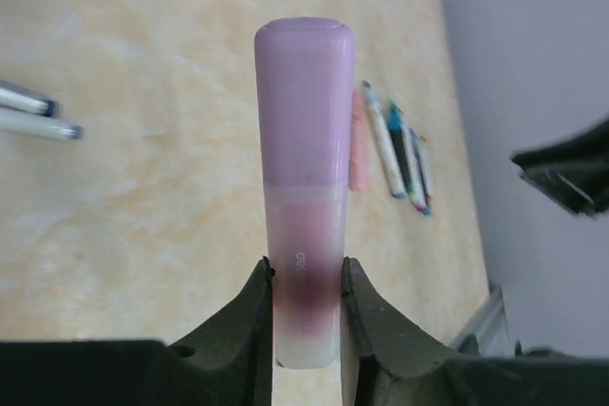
<question>How wide do my fingers need to spread to hold the pink highlighter at pixel column 305, row 46, in centimetres? Roughly is fine. Don't use digits.</question>
<answer>two centimetres</answer>
